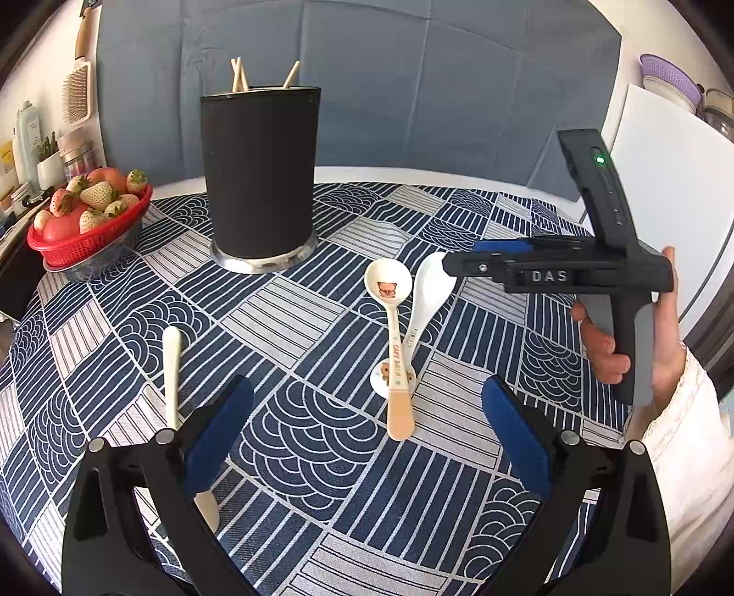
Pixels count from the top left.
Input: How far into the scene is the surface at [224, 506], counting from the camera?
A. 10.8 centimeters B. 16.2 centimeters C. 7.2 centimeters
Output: A
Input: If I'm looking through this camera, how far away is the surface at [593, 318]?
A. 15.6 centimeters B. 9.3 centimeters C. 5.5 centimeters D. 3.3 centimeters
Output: A
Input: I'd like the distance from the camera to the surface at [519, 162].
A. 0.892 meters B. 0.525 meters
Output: B
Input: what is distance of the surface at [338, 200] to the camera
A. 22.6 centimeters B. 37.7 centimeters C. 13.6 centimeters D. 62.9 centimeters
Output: B
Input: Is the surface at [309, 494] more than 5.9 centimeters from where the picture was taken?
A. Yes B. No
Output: A
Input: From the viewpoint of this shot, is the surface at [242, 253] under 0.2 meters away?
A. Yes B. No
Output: B
